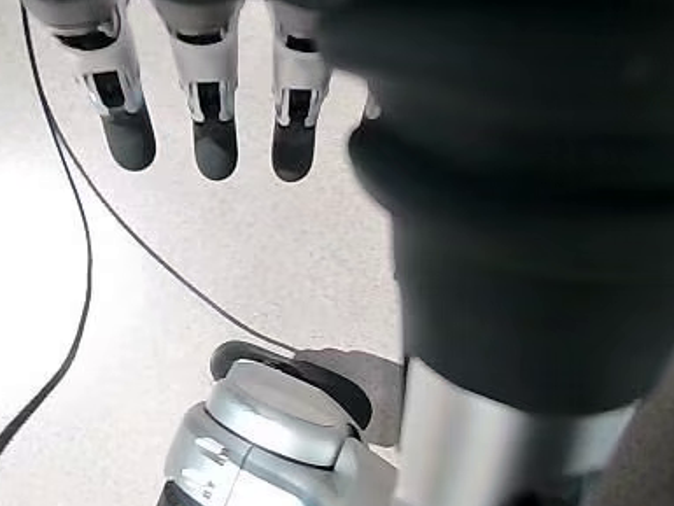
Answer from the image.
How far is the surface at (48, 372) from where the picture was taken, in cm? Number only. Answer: 59.2
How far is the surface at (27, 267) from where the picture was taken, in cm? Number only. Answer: 61.1
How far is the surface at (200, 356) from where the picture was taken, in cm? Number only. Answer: 63.5
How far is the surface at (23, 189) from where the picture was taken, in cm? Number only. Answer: 62.7
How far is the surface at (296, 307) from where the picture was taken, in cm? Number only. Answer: 67.6
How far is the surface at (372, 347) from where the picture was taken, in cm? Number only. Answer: 68.7
